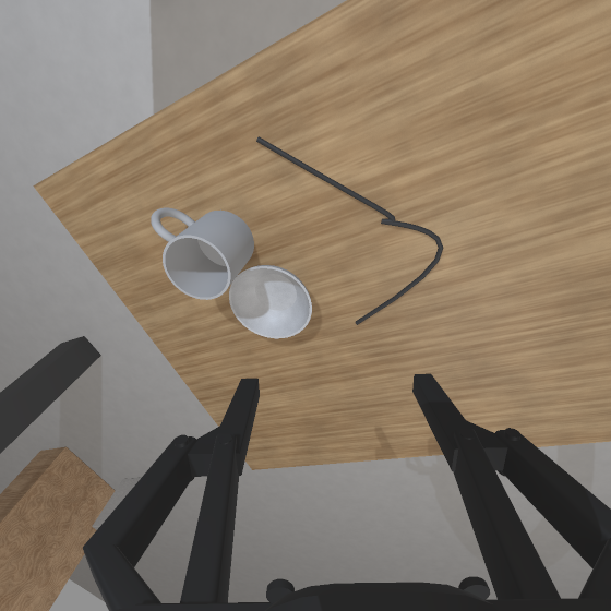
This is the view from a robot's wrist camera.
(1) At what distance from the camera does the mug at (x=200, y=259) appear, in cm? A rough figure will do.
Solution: About 44 centimeters
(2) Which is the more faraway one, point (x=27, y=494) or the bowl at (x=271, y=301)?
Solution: Point (x=27, y=494)
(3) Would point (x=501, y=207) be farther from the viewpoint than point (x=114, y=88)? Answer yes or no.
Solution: No
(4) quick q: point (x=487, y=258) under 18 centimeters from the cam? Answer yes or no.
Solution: No
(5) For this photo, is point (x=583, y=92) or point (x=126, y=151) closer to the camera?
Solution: Point (x=583, y=92)
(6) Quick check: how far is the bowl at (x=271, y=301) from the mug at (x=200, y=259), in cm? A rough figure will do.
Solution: About 11 centimeters
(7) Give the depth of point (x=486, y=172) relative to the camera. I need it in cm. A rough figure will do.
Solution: About 35 centimeters
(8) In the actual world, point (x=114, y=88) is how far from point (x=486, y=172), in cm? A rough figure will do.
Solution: About 108 centimeters
